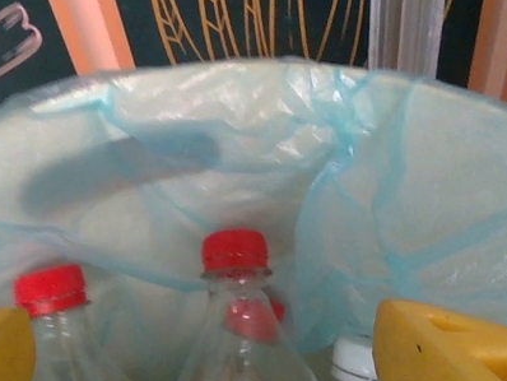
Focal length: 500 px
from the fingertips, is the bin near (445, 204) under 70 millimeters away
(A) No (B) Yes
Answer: A
